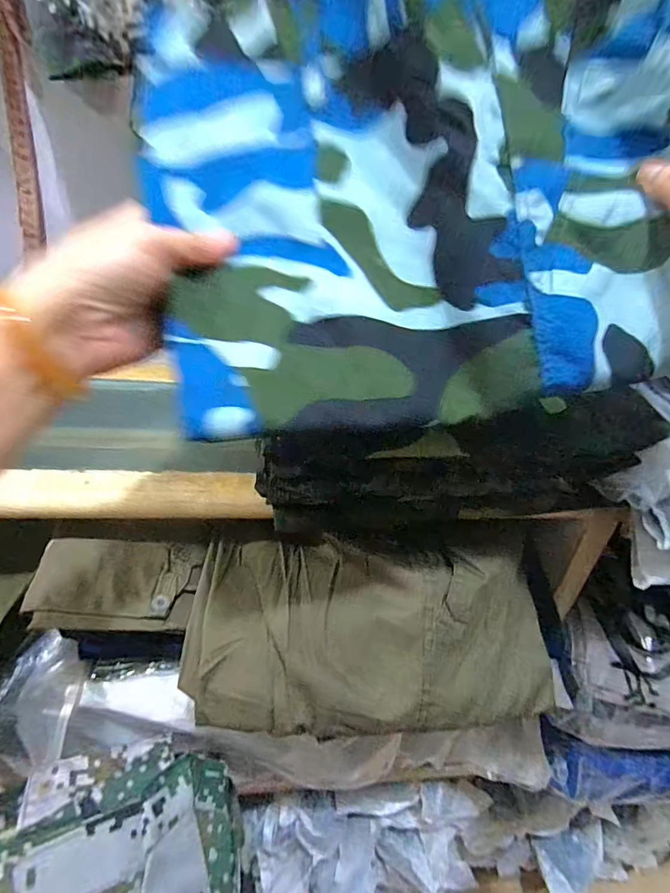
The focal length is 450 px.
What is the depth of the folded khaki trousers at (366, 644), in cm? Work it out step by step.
Edge pixels: (180, 659), (546, 647)
Real span ≈ 33.7 cm
Span in pixels = sqrt((546 - 180)^2 + (659 - 647)^2) = 366 px
Distance = focal length * real span / span in pixels = 450 * 33.7 / 366 = 41.4 cm
